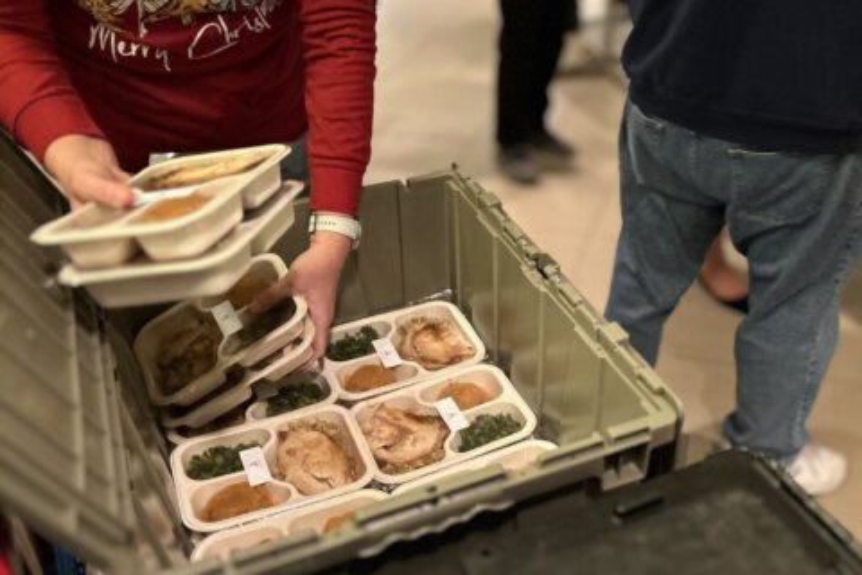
Question: Is the white wristband nearer to the camera than the white foam meal tray at (171,214), or the other way round?
Answer: the white foam meal tray

